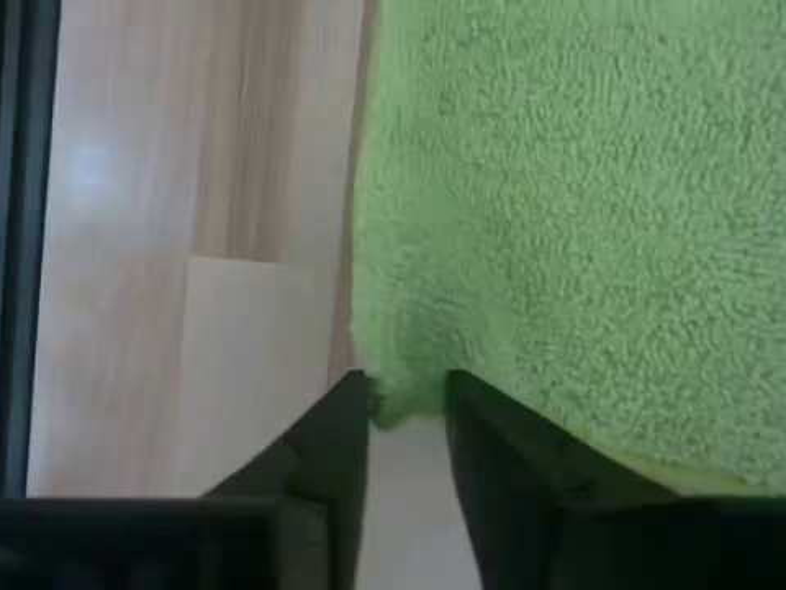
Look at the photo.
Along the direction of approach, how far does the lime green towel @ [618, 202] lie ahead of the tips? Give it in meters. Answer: Around 0.018 meters.
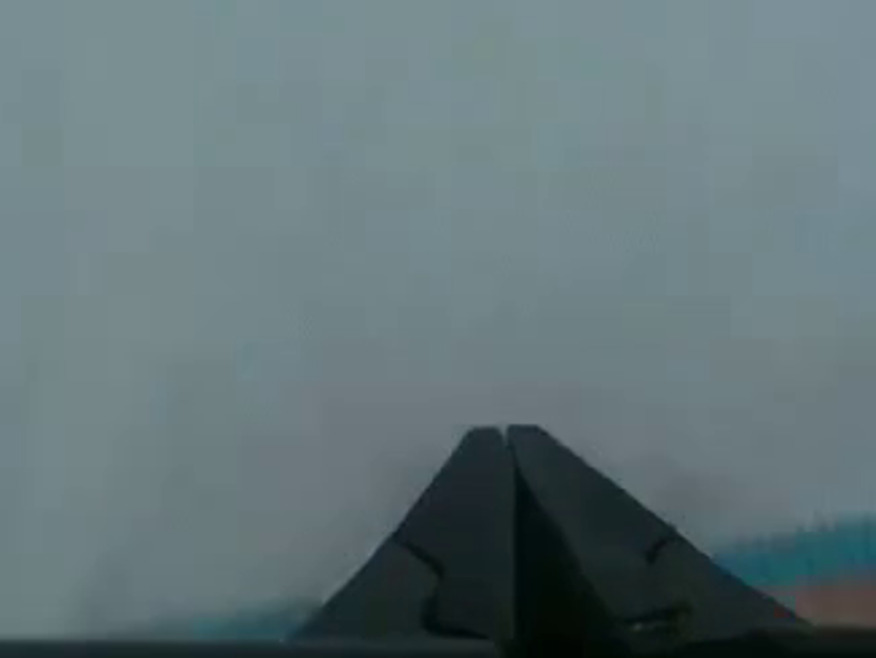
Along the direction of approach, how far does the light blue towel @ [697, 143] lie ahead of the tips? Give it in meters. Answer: Around 0.029 meters.
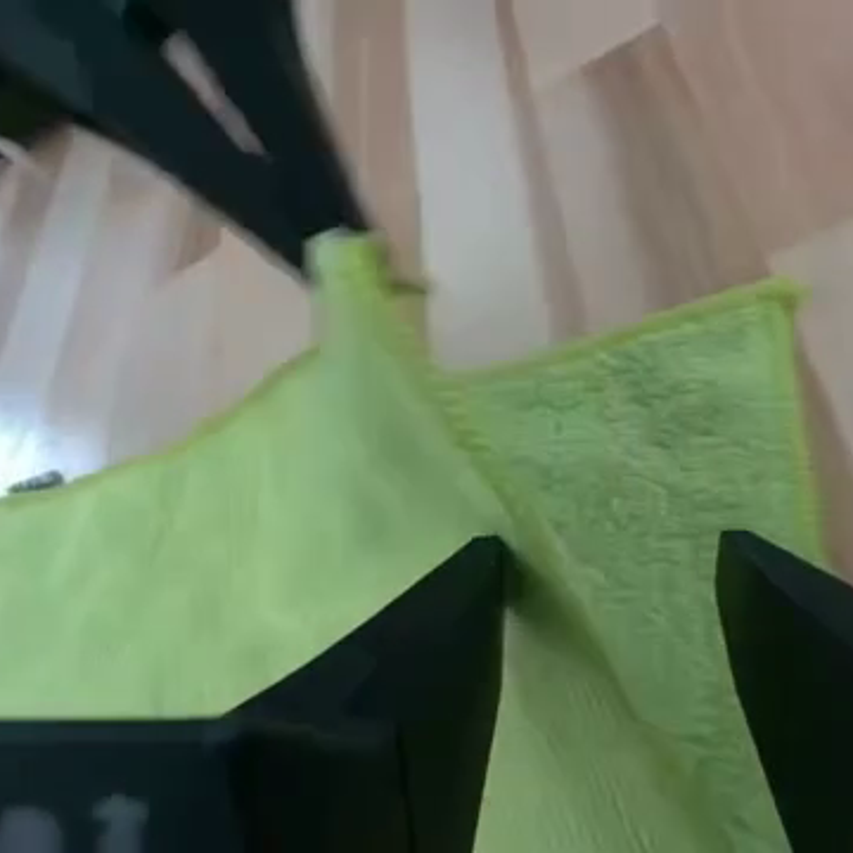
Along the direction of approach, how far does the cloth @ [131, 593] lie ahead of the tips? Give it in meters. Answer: Around 0.093 meters.
